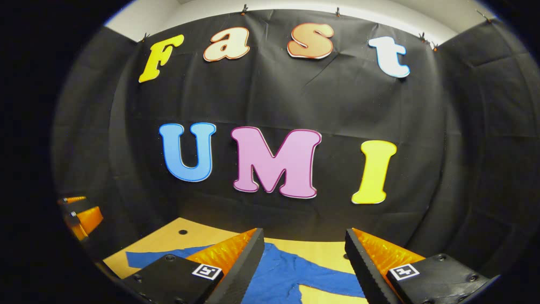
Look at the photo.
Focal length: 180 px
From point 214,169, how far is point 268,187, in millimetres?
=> 272 millimetres.
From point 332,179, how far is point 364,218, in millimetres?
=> 293 millimetres.
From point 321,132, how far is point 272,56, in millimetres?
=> 436 millimetres.
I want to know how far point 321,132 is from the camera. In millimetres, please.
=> 651 millimetres.
